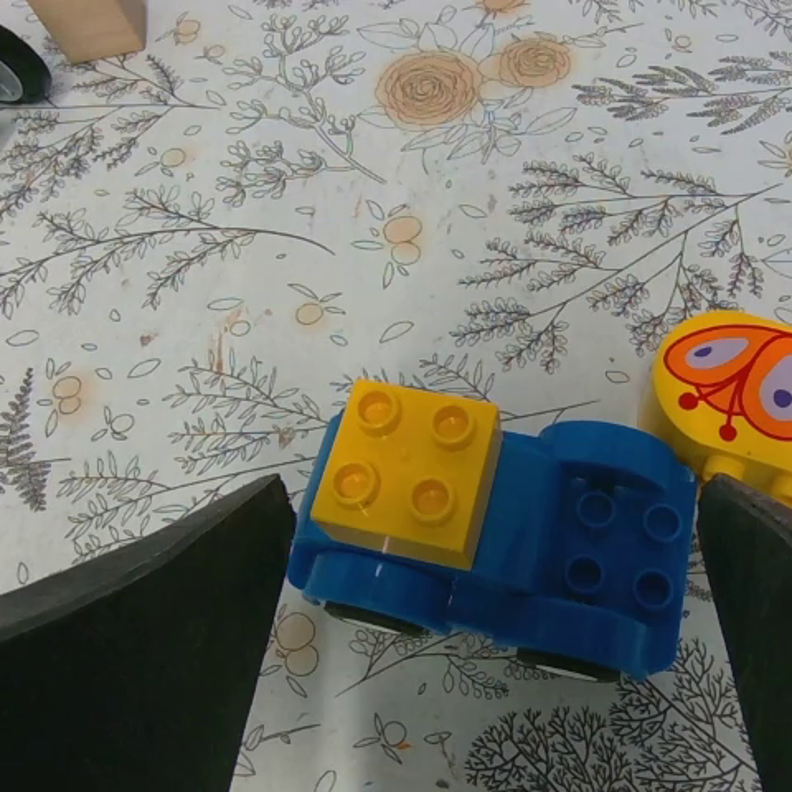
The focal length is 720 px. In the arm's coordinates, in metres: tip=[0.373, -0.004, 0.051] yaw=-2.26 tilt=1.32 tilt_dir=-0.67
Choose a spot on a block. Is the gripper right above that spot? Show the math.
Block: at (413, 457)
Spot straight below the gripper: (491, 491)
Error right in the image ~ -0.015 m
Error up in the image ~ 0.004 m
Image right, in the arm's axes = (cos(yaw), sin(yaw)) = (cos(-2.26), sin(-2.26)) = (-0.636, -0.772)
Image up, in the arm's axes = (-sin(yaw), cos(yaw)) = (0.772, -0.636)
Move = error right * image right + error up * image up = -0.015 * (-0.636, -0.772) + 0.004 * (0.772, -0.636) = (0.013, 0.009) m
Goal = tip + move = (0.373, -0.004) + (0.013, 0.009) = (0.386, 0.005) m
Length of the move = sqrt(0.013**2 + 0.009**2) = 0.016 m
Lined up (within 0.02 m)? 0.016 < 0.02, so yes
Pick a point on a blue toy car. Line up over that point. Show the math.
Blue toy car: at (573, 586)
Spot straight below the gripper: (491, 491)
Error right in the image ~ 0.017 m
Error up in the image ~ -0.014 m
Image right, in the arm's axes = (cos(yaw), sin(yaw)) = (cos(-2.26), sin(-2.26)) = (-0.636, -0.772)
Image up, in the arm's axes = (-sin(yaw), cos(yaw)) = (0.772, -0.636)
Move = error right * image right + error up * image up = 0.017 * (-0.636, -0.772) + (-0.014) * (0.772, -0.636) = (-0.022, -0.004) m
Goal = tip + move = (0.373, -0.004) + (-0.022, -0.004) = (0.351, -0.008) m
Length of the move = sqrt((-0.022)**2 + (-0.004)**2) = 0.022 m
Lined up before moving (within 0.02 m)? 0.022 >= 0.02, so no
